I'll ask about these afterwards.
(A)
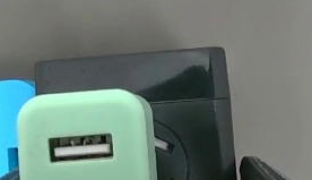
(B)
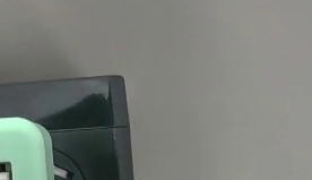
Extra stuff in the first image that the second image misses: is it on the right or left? Left
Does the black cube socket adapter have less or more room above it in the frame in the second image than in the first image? More
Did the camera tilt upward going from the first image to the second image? Yes
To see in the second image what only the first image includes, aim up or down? Down
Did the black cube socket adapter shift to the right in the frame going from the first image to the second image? No
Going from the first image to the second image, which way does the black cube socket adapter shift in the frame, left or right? Left
